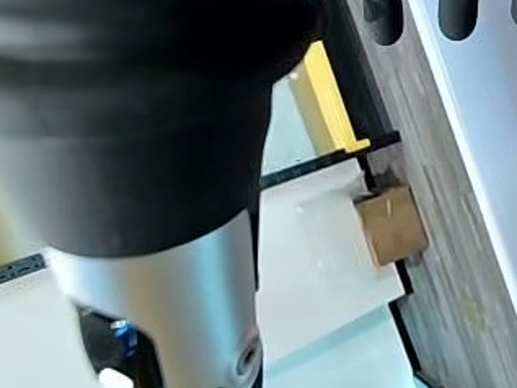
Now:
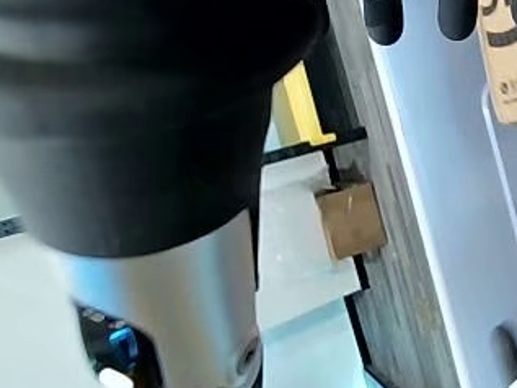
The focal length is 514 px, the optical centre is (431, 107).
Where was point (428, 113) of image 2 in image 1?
[488, 102]
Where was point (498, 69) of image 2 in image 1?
out of view
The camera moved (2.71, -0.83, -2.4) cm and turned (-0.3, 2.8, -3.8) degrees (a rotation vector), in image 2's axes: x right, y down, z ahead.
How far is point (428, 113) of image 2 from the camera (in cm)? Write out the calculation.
Match in image 1: (488, 102)
Lens distortion: small
Without the rotation = (488, 102) rotated by (0.3, -2.8, 3.8) degrees = (463, 102)
Disparity in x = 463 - 428 = 35 px
Pixels from centre = 463 - 431 = 32 px
Depth = (focal length * move right - pixels from centre * move ahead) / disparity = (514 * 2.71 - 32 * (-2.4)) / 35 = (1392.94 - (-76.8)) / 35 = 1469.74 / 35 = 42.0 cm
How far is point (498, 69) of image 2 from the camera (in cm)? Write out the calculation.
Match in image 1: out of view, so can't triangulate
Depth ≈ 36.6 cm
